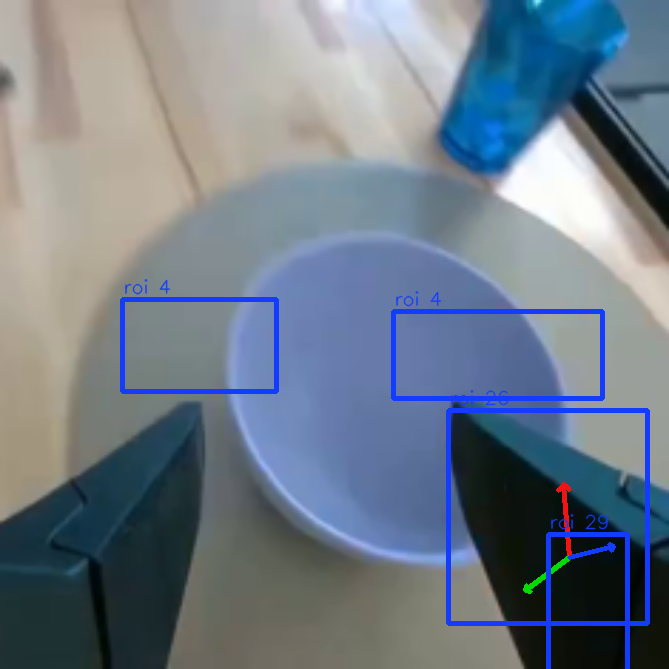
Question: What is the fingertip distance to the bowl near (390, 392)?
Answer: 21.5 cm

